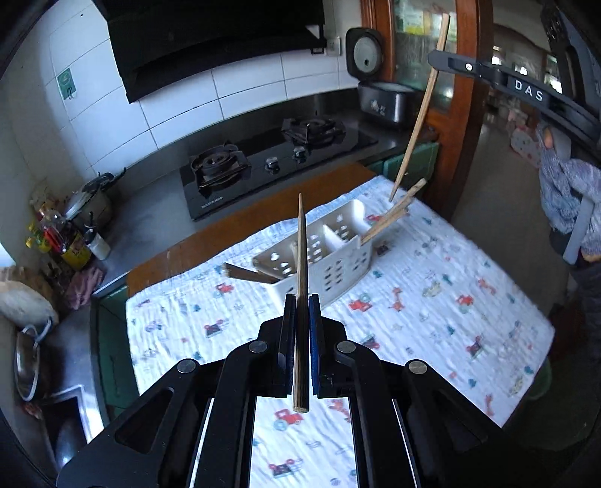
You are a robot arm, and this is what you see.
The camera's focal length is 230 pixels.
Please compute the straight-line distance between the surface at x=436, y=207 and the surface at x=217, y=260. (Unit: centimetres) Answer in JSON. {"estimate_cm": 119.3}
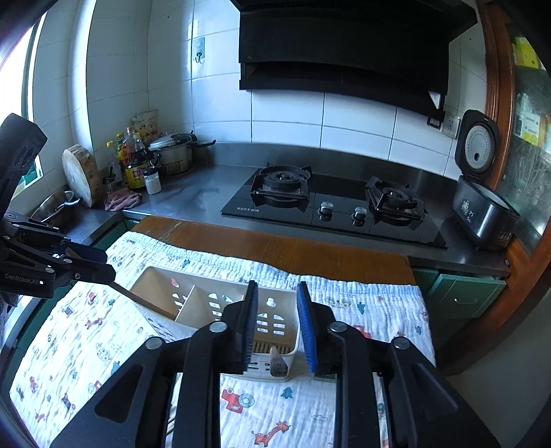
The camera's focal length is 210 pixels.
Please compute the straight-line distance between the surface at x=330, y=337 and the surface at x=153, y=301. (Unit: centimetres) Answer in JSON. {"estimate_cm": 25.1}
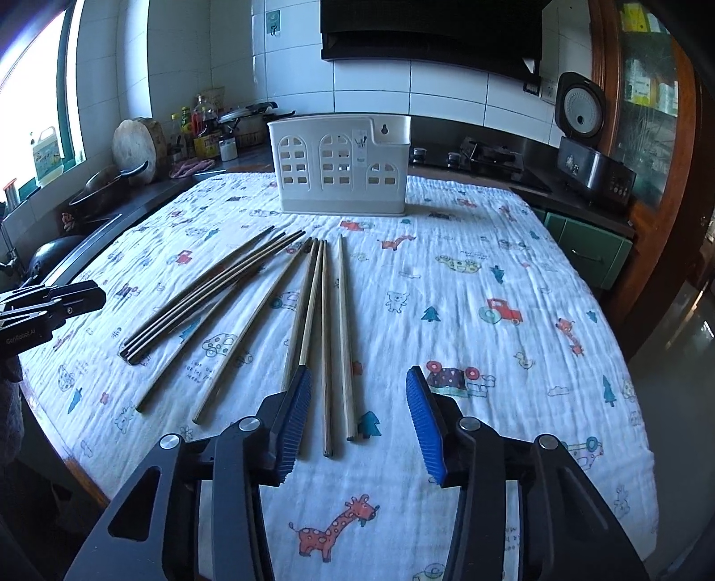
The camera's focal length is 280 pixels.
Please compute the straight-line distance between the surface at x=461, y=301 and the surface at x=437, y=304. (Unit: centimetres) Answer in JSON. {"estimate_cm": 2.6}
